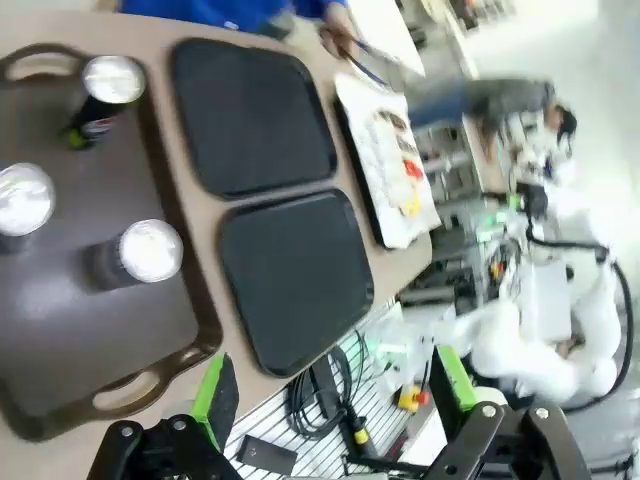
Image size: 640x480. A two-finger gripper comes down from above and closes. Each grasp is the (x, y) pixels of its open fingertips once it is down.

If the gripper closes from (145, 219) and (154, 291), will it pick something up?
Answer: Yes

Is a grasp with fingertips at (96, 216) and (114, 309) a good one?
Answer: No

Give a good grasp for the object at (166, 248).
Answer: [[126, 216], [152, 293]]

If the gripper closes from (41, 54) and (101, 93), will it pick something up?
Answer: No

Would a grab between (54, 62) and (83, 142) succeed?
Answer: No

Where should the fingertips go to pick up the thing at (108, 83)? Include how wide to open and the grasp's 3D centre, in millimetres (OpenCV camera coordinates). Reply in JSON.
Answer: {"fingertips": [[72, 74], [133, 115]], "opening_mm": 78, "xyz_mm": [-206, -142, 280]}

